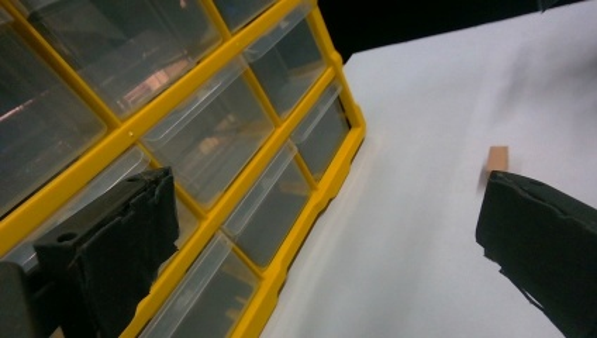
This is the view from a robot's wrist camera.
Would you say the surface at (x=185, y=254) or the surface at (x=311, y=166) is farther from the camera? The surface at (x=311, y=166)
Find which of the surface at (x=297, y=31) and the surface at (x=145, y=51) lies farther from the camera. The surface at (x=297, y=31)
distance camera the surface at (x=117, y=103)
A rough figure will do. 20 centimetres
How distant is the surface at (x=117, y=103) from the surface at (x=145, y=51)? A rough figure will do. 4 centimetres
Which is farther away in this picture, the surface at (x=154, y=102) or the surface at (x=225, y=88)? The surface at (x=225, y=88)
